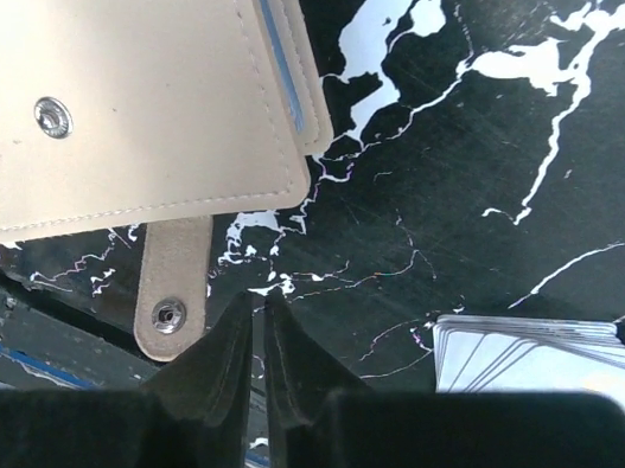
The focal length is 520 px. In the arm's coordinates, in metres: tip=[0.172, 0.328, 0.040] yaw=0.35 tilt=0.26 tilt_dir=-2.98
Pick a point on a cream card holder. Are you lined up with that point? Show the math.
Cream card holder: at (85, 78)
Where the gripper would land: (277, 236)
Gap right in the image ≈ -0.032 m
Gap up in the image ≈ 0.071 m
Image right, in the arm's axes = (cos(yaw), sin(yaw)) = (cos(0.35), sin(0.35)) = (0.939, 0.343)
Image up, in the arm's axes = (-sin(yaw), cos(yaw)) = (-0.343, 0.939)
Move = gap right × image right + gap up × image up = -0.032 × (0.939, 0.343) + 0.071 × (-0.343, 0.939) = (-0.054, 0.056) m
New position = tip + move = (0.172, 0.328) + (-0.054, 0.056) = (0.118, 0.384) m
Length of the move = √((-0.054)² + 0.056²) = 0.078 m
Lined up (within 0.02 m)? 0.078 ≥ 0.02, so no
